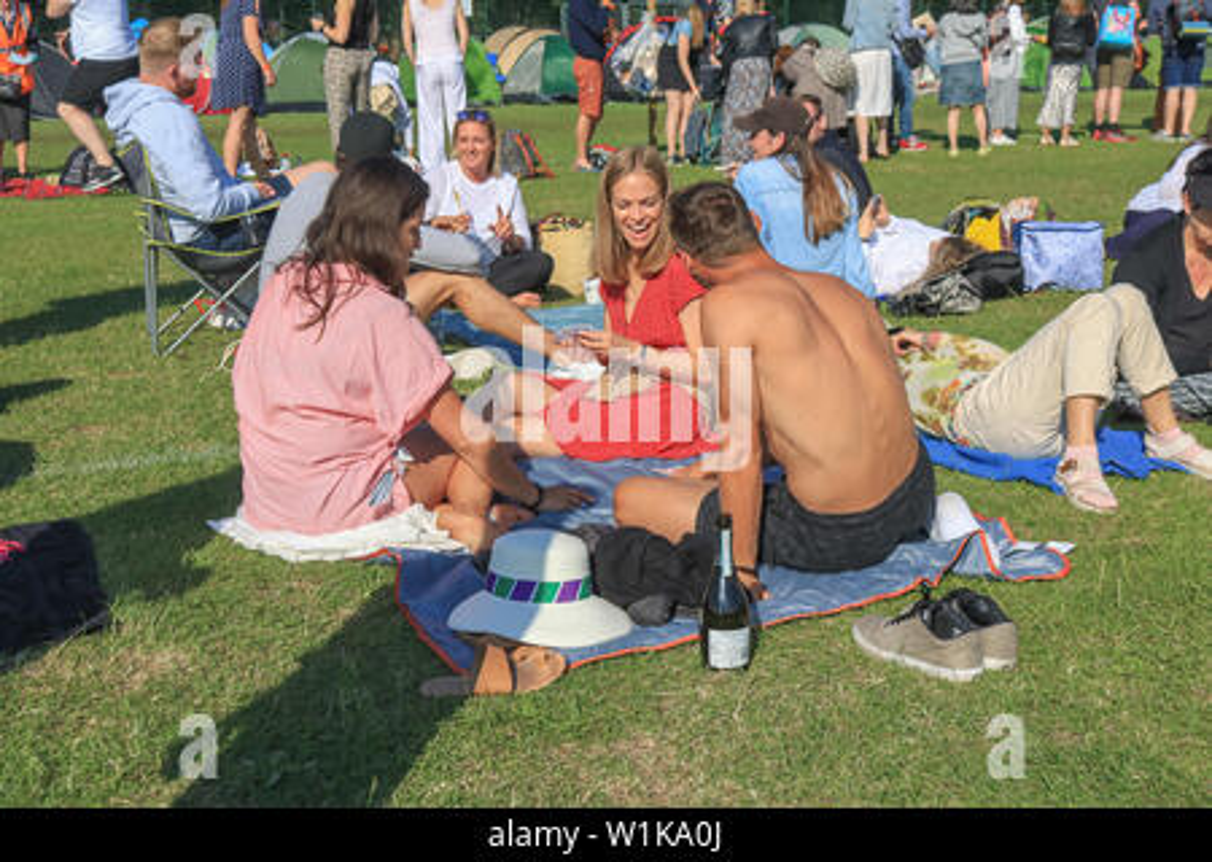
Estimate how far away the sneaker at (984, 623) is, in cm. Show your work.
Edges: (968, 588), (1009, 668)
Actual size across the line of sight ≈ 27.9 cm
Apparent size = √((1009 - 968)² + (668 - 588)²) = 90 px
Focal length ≈ 1240 px
Distance from the camera = focal length · actual size / apparent size = 1240 · 27.9 / 90 = 384.4 cm
